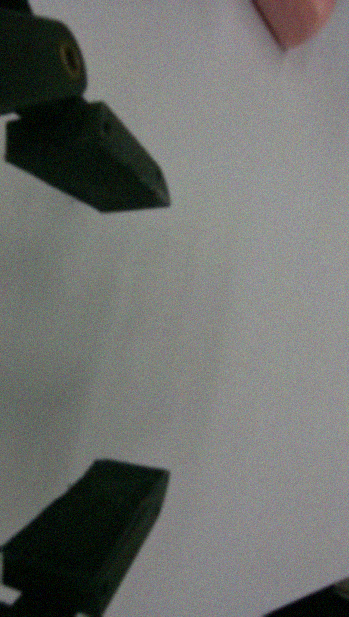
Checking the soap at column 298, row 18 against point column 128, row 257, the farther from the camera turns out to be the soap at column 298, row 18.
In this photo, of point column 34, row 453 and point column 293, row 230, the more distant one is point column 293, row 230.
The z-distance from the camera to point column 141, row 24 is 136 mm.
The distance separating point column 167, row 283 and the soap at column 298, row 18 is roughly 162 mm.
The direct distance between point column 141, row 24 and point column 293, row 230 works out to 133 mm.
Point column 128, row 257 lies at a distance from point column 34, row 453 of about 84 mm.
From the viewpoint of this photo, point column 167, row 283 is 147 mm away.
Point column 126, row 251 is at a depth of 135 mm.
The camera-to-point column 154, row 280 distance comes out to 143 mm.
